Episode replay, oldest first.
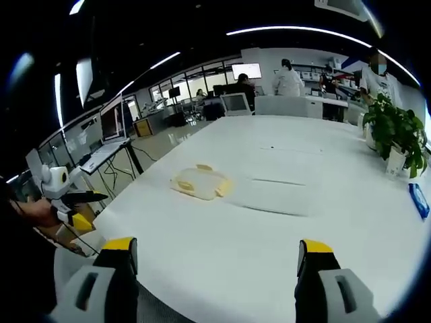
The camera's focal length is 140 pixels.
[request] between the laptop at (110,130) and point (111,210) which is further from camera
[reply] The laptop at (110,130)
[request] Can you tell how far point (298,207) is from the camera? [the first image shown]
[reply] Approximately 277 millimetres
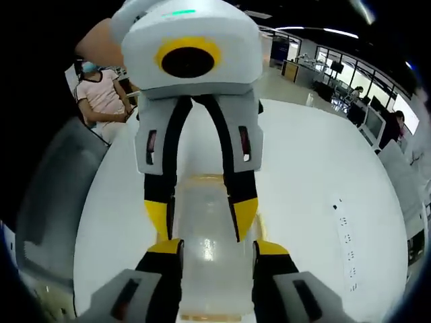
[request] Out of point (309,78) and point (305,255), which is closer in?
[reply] Point (305,255)
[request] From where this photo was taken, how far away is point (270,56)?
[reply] Approximately 3909 millimetres
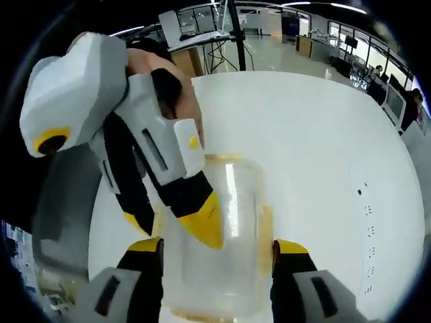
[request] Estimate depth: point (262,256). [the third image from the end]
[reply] Approximately 210 millimetres
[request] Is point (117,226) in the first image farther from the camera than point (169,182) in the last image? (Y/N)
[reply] Y
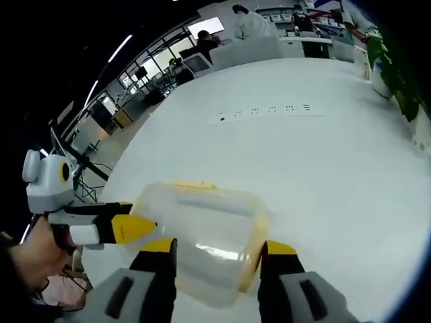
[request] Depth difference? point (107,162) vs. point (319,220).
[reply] Approximately 2818 millimetres
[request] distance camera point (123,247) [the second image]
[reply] Approximately 184 millimetres
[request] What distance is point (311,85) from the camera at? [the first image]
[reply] Approximately 3041 millimetres
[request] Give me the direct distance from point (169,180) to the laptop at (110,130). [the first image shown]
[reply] Approximately 505 millimetres
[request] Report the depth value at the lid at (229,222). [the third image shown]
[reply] Approximately 193 millimetres
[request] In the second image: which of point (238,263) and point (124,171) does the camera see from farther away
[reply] Point (124,171)
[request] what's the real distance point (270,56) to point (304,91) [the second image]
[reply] Approximately 2411 millimetres
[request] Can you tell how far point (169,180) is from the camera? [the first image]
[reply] Approximately 485 millimetres
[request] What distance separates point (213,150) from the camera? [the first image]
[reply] Approximately 617 millimetres
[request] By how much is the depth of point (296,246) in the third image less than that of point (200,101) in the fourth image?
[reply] 430 millimetres
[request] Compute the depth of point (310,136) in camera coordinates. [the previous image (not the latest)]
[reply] Approximately 244 millimetres
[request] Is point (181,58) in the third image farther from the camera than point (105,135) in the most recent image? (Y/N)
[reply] N
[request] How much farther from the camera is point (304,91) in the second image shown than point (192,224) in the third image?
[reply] 2958 millimetres
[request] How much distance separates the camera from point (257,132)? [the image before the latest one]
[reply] Approximately 265 millimetres
